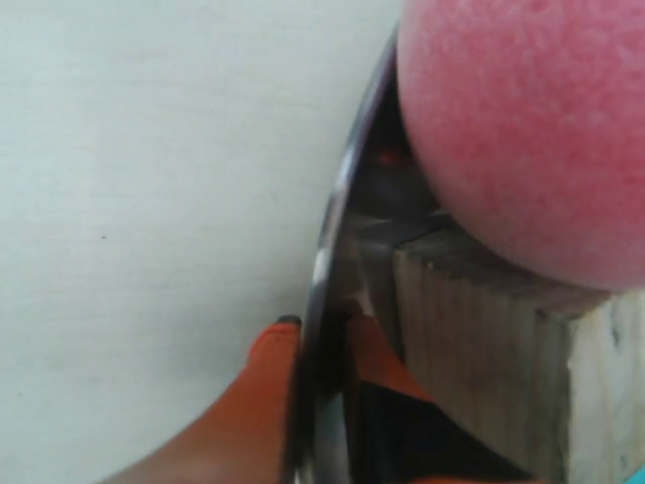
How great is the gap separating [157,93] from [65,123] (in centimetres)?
3.0

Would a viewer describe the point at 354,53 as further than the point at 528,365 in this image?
Yes

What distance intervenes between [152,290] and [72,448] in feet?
0.186

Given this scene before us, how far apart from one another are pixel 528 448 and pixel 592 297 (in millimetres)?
35

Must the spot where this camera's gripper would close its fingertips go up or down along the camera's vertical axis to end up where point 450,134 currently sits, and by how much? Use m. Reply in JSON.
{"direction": "up", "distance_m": 0.045}

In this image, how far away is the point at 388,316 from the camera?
0.135 m

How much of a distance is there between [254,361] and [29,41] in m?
0.125

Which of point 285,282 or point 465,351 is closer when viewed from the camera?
point 465,351

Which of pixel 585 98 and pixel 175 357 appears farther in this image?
pixel 175 357

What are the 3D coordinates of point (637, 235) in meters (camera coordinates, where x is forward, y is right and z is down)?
(0.068, 0.043, 0.002)

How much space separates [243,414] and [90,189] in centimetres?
11.4

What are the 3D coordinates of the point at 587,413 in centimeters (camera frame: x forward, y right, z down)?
(9.5, 5.0, 3.7)

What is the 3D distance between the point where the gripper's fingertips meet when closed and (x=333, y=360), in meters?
0.002

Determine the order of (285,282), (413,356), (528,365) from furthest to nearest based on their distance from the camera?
(285,282) → (413,356) → (528,365)

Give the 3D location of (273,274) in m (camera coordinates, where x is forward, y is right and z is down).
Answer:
(0.190, -0.018, 0.021)

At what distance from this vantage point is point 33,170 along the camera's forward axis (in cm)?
15.5

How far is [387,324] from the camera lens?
135 mm

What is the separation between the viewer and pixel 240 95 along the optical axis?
179 millimetres

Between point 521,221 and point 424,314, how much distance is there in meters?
0.055

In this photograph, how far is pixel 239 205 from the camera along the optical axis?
18.2 centimetres

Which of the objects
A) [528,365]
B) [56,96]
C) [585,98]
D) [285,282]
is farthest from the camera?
[285,282]

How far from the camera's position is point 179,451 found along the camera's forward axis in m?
0.065

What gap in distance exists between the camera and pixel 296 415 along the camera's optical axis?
0.099m

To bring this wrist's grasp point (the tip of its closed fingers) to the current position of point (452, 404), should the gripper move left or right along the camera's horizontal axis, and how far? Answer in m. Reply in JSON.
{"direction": "right", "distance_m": 0.031}

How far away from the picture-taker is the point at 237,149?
180 millimetres

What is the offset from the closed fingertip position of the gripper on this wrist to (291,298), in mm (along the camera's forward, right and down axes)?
(73, -13, -1)

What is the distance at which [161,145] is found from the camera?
0.169 meters
